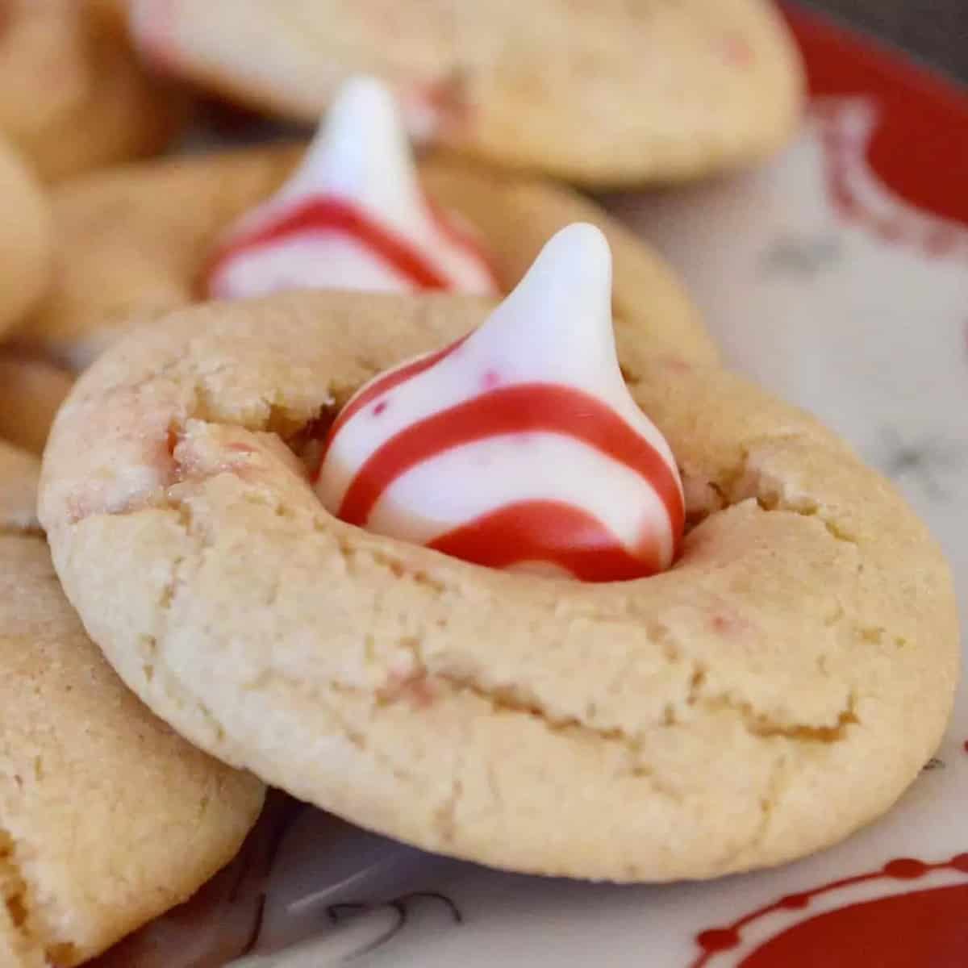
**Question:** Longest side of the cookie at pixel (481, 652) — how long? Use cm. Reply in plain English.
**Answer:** I'd put the cookie at pixel (481, 652) at 5.3 cm.

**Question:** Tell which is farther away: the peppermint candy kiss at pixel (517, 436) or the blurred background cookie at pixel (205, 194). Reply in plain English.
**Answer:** The blurred background cookie is the farther one.

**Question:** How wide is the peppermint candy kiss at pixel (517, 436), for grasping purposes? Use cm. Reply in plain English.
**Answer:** 2.0 cm

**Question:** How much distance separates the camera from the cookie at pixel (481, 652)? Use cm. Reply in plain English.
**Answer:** It's about 10.9 cm away.

